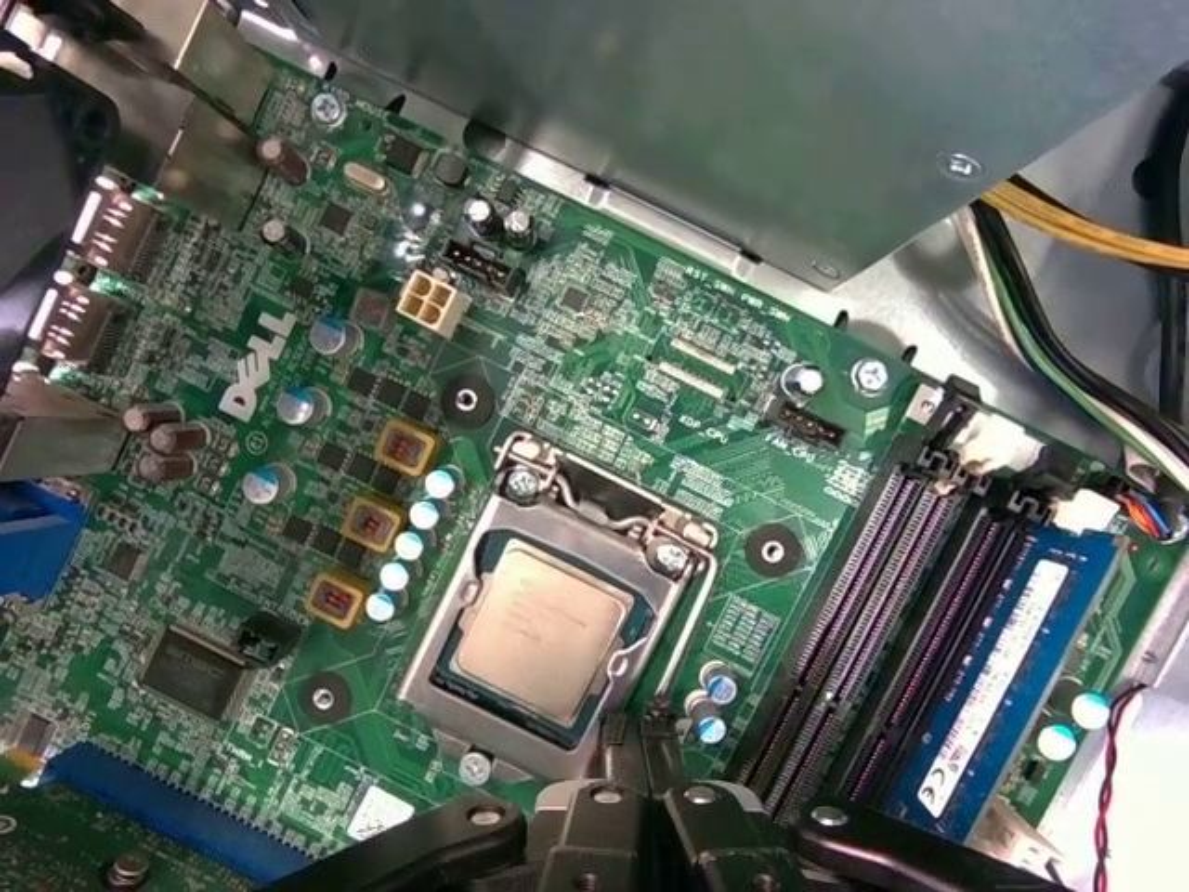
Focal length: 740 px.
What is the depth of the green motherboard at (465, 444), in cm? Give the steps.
True span ≈ 15.9 cm
Edges: (279, 838), (579, 205)
Span in the image = √((579 - 279)² + (838 - 205)²) = 700 px
Distance = focal length · true span / span in the image = 740 · 15.9 / 700 = 16.8 cm
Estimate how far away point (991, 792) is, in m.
0.129
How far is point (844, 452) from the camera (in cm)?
16.2
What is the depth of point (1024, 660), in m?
0.137
